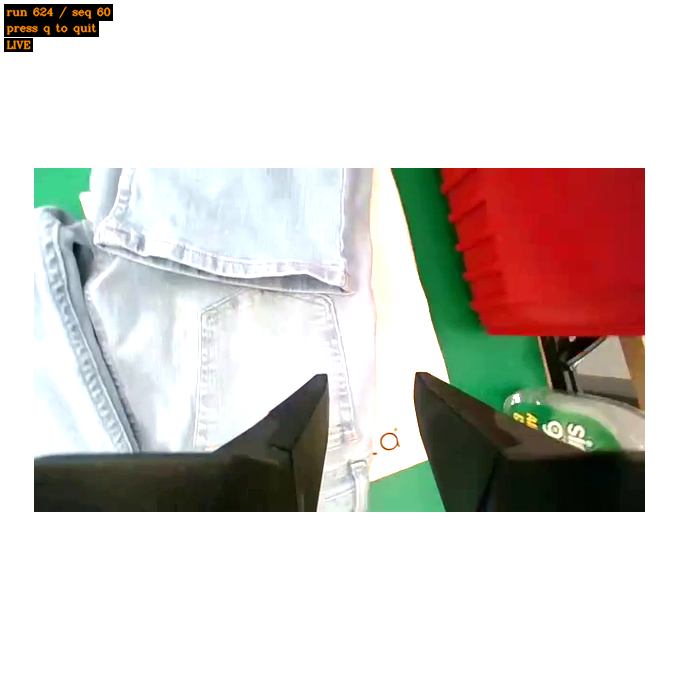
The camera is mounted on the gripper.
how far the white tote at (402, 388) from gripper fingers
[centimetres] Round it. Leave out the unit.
24

